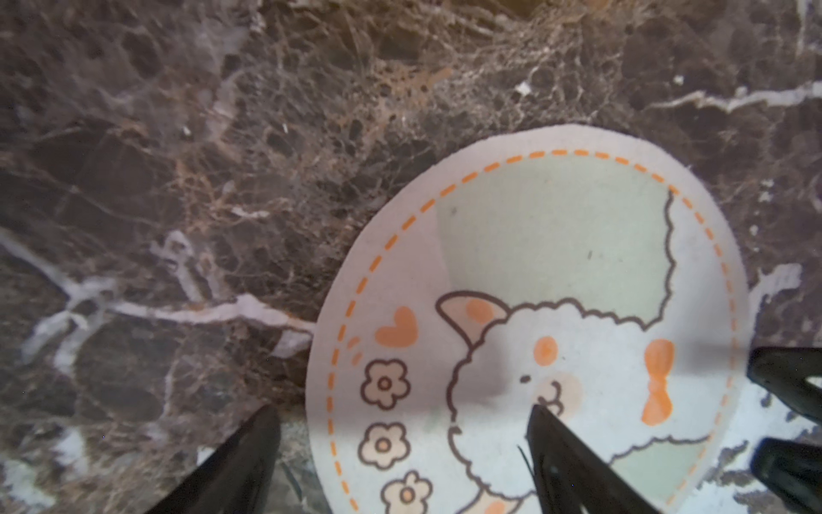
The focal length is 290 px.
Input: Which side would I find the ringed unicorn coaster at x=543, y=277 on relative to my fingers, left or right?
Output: Right.
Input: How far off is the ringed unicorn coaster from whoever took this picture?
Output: 3.9 inches.
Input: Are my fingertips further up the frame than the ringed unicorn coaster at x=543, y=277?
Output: No.
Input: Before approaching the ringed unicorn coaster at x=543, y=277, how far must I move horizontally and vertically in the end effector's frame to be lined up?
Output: 1.9 inches right, then 1.5 inches up.
